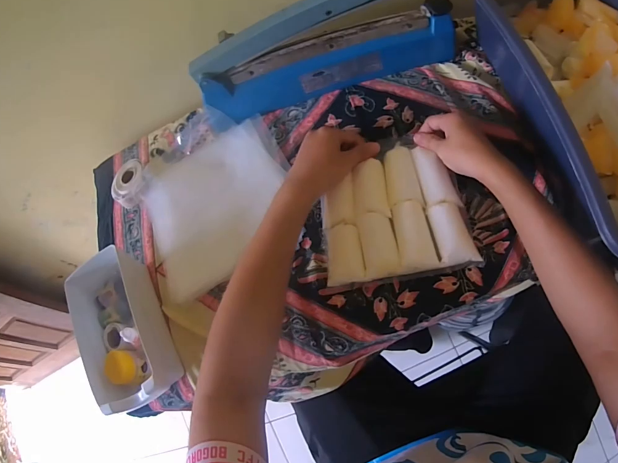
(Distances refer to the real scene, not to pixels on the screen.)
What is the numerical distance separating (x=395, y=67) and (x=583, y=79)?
11.60 inches

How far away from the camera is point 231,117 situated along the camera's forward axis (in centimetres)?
56.2

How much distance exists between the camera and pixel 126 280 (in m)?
0.447

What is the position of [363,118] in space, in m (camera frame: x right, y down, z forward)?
(0.077, -0.166, 0.536)

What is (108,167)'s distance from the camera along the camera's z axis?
2.127ft

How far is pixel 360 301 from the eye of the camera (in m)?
0.455

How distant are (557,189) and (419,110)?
23.3cm

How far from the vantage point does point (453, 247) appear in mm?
423

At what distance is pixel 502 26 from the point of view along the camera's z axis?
0.376 meters

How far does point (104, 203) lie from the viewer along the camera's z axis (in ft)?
2.003

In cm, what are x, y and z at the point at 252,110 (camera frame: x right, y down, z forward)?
(-9.1, -18.4, 56.1)

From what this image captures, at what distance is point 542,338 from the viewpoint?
0.575 metres

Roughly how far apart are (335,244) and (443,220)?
0.442 ft

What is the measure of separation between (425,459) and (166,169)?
546 mm

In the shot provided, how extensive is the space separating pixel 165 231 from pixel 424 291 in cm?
38.2

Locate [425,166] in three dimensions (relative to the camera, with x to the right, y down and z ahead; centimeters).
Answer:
(14.6, -8.3, 46.2)

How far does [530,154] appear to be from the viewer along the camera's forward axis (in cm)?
46.5

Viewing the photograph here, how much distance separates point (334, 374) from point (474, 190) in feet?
1.118
